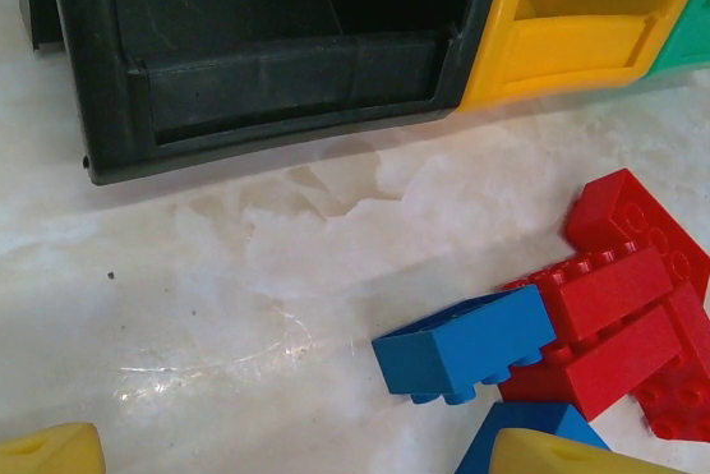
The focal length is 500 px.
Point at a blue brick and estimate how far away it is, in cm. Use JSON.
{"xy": [468, 343], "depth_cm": 14.7}
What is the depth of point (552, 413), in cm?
16.3
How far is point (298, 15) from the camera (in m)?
0.185
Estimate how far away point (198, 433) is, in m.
0.141
